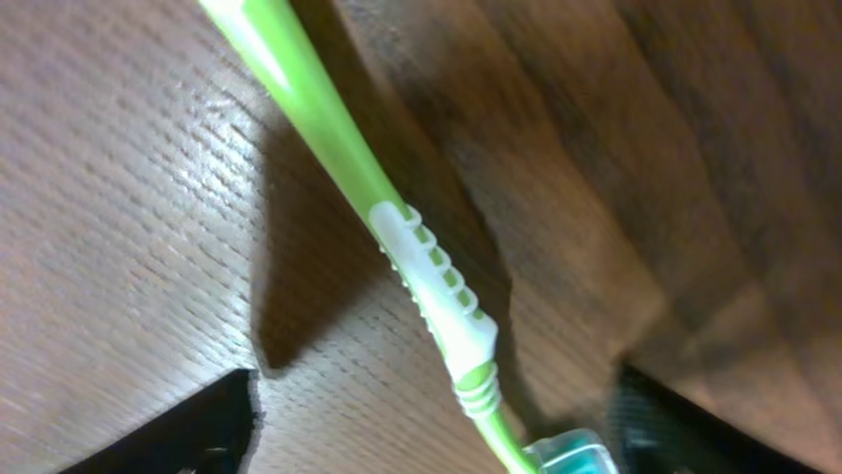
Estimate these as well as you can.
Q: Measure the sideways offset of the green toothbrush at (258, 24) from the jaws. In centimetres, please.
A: Maybe 2.2cm left.
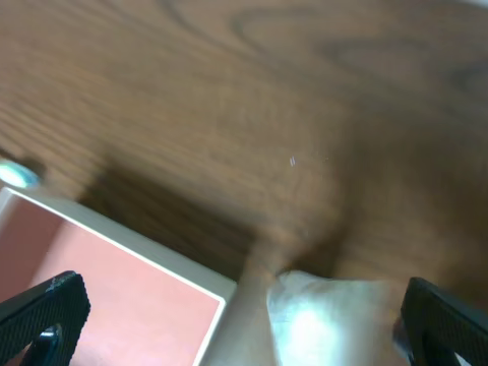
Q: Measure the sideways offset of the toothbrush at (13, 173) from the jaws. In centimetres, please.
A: Maybe 23.2cm left.
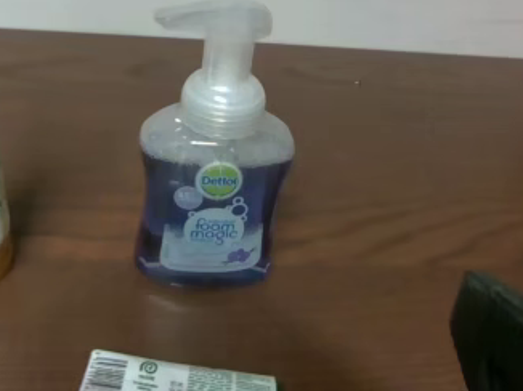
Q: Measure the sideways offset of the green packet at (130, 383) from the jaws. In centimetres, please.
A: Maybe 2.9cm left.
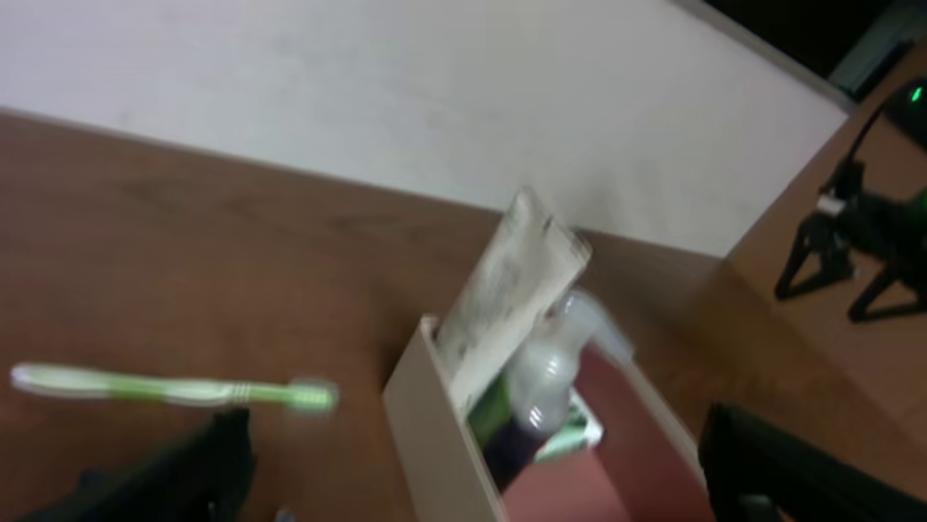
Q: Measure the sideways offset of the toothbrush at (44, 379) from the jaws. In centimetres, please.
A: Maybe 25.8cm left.
